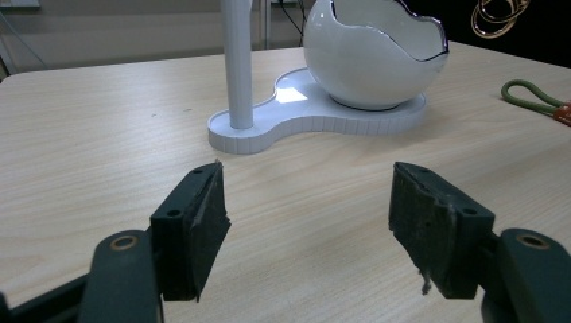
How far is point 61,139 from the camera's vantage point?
0.24 metres

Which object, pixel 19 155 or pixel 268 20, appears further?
pixel 268 20

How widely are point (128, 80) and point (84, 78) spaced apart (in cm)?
5.8

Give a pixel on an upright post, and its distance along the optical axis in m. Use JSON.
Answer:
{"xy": [237, 66], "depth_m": 0.214}

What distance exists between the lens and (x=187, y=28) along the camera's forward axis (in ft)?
4.60

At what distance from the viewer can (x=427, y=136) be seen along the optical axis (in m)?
0.27

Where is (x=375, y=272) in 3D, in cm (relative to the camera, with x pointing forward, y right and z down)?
(14.5, 4.5, 5.6)

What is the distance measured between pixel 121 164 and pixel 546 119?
41.6 cm

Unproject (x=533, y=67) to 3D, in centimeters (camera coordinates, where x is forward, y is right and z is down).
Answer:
(47.1, 40.7, -15.1)

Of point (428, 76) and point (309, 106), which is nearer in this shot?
point (428, 76)

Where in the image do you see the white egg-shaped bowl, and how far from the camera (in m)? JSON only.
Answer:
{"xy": [371, 61], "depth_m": 0.230}

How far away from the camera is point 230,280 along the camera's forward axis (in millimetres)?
137

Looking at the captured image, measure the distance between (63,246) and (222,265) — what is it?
83 millimetres

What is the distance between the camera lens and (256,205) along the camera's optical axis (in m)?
0.18

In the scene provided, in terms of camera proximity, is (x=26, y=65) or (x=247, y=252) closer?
(x=247, y=252)

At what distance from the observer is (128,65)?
42.2 cm

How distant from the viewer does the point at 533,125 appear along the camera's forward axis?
29.8 cm

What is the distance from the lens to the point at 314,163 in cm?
22.5

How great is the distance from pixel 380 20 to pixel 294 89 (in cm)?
11.6
